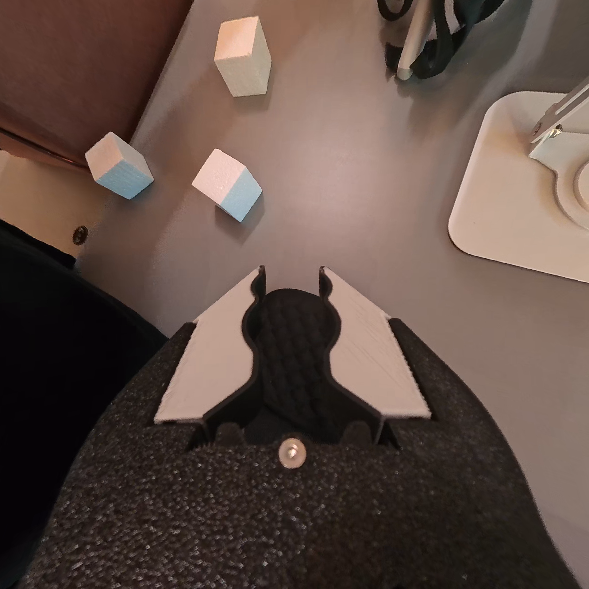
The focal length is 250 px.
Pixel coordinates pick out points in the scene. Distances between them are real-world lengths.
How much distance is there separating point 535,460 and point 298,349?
0.22m

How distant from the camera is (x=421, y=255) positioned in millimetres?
249

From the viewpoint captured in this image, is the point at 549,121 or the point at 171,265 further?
the point at 171,265

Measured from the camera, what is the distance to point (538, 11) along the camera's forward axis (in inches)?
9.78

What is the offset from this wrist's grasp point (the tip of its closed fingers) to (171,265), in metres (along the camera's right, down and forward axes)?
(-0.162, -0.025, 0.175)

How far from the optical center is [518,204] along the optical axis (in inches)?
9.02

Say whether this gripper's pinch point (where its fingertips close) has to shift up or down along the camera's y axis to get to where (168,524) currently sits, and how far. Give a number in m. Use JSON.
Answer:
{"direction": "down", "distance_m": 0.053}

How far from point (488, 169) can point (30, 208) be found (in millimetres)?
737

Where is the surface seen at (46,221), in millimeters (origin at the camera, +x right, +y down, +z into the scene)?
(-461, -135, 459)

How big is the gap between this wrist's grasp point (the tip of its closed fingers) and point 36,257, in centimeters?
25.6

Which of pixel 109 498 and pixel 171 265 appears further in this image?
pixel 171 265

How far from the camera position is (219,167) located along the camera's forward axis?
0.27 metres

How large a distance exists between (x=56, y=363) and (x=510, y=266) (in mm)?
409

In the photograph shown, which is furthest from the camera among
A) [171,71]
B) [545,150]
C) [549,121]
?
[171,71]

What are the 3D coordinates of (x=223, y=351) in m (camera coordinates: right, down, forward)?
(-0.023, 0.019, 0.080)

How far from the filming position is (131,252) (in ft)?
1.14

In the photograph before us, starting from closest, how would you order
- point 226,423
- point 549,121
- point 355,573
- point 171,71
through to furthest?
point 355,573
point 226,423
point 549,121
point 171,71

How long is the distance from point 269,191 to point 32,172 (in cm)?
53.3

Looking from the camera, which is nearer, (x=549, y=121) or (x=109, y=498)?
(x=109, y=498)

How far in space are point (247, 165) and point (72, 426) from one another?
323 mm

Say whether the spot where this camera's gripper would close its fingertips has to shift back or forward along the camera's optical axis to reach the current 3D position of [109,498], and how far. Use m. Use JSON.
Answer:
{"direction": "back", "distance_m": 0.105}

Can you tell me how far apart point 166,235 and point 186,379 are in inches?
12.54

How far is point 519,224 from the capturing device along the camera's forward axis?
22.7 centimetres

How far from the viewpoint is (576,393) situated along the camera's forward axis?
203 millimetres

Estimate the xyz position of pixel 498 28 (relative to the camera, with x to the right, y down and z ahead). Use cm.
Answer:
(21.2, -27.5, 25.6)

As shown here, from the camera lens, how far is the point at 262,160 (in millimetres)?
311

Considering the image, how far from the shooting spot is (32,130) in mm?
310
